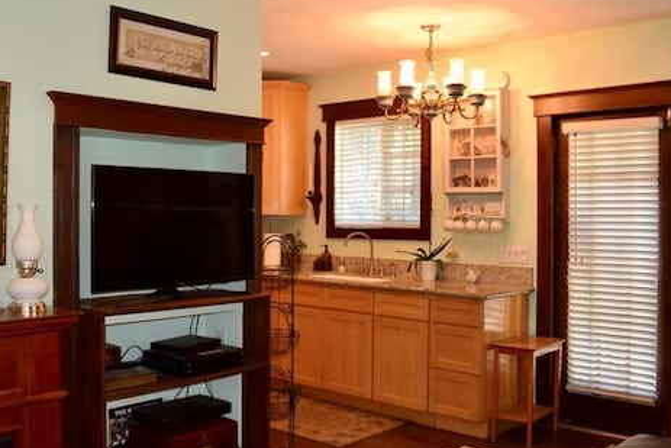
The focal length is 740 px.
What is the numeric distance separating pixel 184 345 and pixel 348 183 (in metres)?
2.91

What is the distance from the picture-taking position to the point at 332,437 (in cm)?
472

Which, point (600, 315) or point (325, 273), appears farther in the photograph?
point (325, 273)

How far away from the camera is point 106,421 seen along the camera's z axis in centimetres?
330

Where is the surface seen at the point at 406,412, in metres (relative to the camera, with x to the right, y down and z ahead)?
(0.49, 1.31, 5.16)

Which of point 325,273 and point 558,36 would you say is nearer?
point 558,36

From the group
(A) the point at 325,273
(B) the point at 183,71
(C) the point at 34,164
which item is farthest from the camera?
(A) the point at 325,273

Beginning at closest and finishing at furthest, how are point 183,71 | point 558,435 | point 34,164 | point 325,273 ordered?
point 34,164 < point 183,71 < point 558,435 < point 325,273

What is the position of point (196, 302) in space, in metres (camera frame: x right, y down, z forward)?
(-0.66, 0.37, 3.50)

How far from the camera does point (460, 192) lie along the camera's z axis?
17.8 ft

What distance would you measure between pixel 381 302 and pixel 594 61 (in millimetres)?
2152

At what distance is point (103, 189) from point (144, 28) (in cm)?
83

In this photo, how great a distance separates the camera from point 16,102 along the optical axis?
3029 mm

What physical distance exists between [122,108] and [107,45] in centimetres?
32

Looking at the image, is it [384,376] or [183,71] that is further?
[384,376]

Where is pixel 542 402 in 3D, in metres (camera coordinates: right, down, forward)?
(1.43, 1.23, 5.16)

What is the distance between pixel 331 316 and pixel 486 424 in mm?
1350

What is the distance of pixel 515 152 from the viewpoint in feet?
17.3

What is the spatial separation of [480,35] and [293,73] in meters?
1.86

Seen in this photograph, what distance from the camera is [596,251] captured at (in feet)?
16.3

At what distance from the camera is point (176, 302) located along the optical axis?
343cm

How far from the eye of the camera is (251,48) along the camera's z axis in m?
4.00

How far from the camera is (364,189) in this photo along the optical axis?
609 cm
